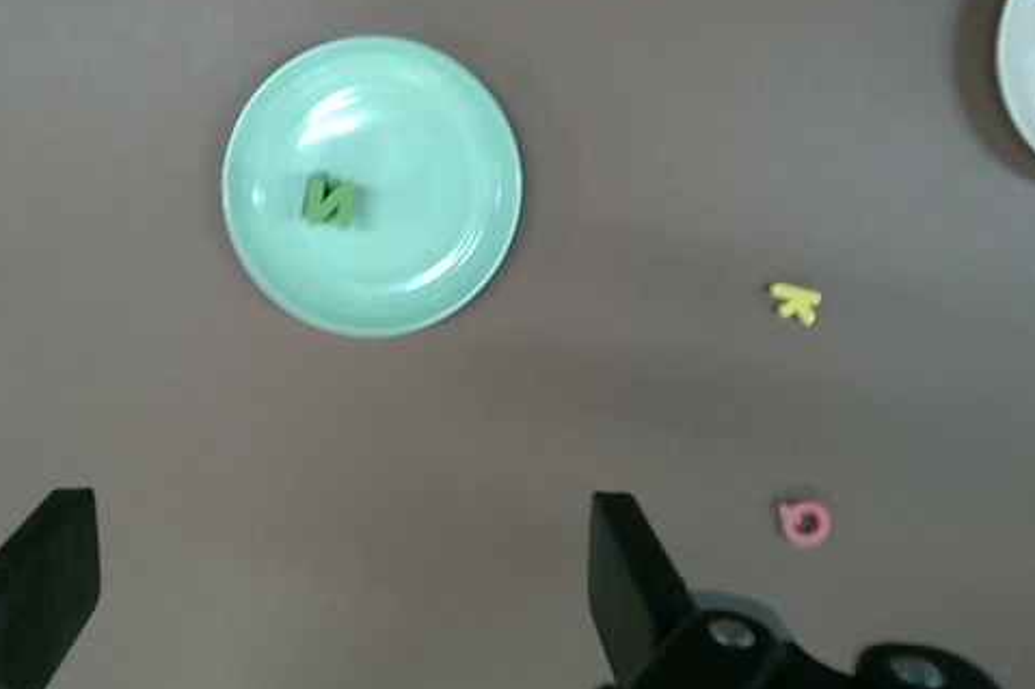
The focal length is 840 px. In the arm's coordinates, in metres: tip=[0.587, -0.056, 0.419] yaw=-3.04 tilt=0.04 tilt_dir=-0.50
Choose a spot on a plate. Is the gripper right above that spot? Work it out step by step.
Plate: pixel (372, 176)
Spot straight below the gripper: (404, 273)
Error right in the image: about -0.020 m
Error up in the image: about 0.068 m
Image right, in the arm's axes = (cos(yaw), sin(yaw)) = (cos(-3.04), sin(-3.04)) = (-0.995, -0.101)
Image up, in the arm's axes = (-sin(yaw), cos(yaw)) = (0.101, -0.995)
Move = error right * image right + error up * image up = -0.020 * (-0.995, -0.101) + 0.068 * (0.101, -0.995) = (0.027, -0.066) m
New position = tip + move = (0.587, -0.056) + (0.027, -0.066) = (0.614, -0.122) m
Length of the move = sqrt(0.027^2 + (-0.066)^2) = 0.071 m
Lined up (within 0.02 m)? 0.071 >= 0.02, so no
